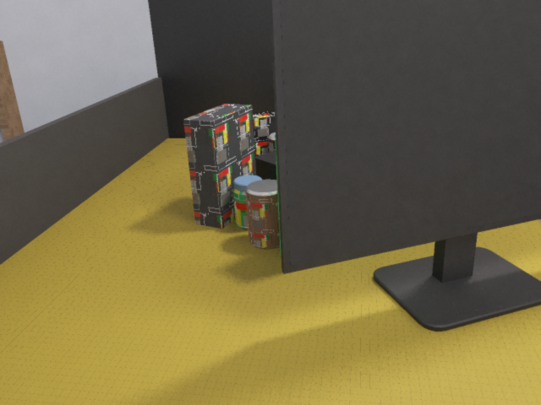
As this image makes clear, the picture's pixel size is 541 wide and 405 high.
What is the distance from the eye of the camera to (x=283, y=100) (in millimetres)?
570

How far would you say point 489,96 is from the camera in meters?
0.658

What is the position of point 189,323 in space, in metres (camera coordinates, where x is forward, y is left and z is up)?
(0.714, 0.114, -0.171)

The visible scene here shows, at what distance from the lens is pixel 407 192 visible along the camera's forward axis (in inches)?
26.36

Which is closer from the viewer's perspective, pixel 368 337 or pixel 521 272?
pixel 368 337

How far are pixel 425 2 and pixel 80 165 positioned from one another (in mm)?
852

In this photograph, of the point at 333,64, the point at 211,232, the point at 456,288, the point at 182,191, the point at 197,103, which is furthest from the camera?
the point at 197,103

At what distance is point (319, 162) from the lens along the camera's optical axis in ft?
2.008

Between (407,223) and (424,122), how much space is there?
13.8 cm

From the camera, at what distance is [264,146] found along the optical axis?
125.5cm

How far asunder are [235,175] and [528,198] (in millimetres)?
528

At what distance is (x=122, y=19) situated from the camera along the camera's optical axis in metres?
3.146

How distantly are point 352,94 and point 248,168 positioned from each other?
0.492m

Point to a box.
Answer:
(219,159)

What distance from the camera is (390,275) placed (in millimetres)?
789

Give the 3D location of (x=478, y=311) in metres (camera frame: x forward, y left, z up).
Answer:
(0.691, -0.283, -0.150)

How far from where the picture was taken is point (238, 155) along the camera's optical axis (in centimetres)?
101.7

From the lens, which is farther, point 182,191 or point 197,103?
point 197,103
